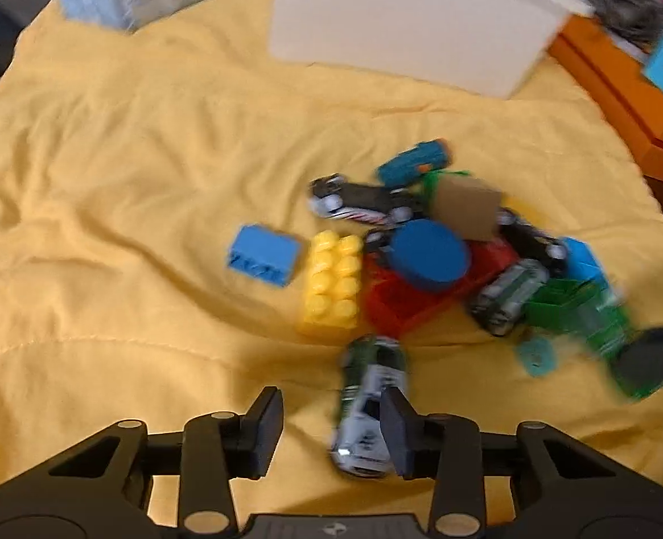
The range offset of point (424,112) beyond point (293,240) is 10.5 centimeters.
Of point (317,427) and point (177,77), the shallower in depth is point (317,427).
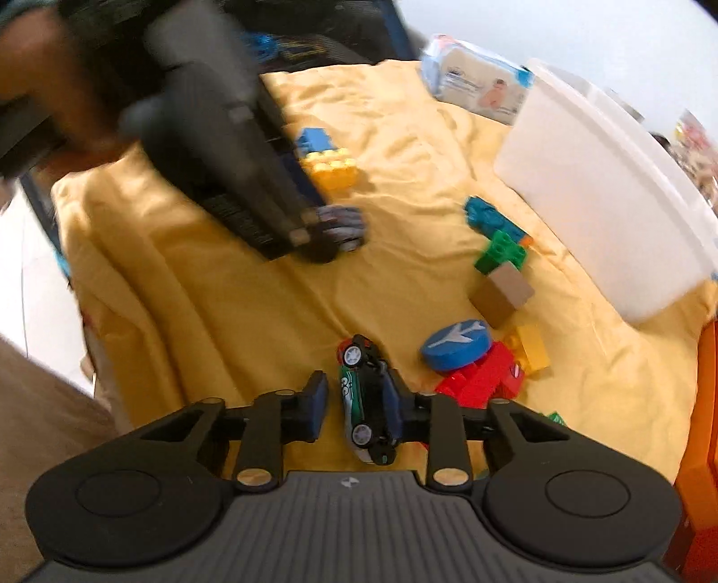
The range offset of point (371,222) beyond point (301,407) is 14.0 centimeters.
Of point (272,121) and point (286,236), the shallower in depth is point (286,236).
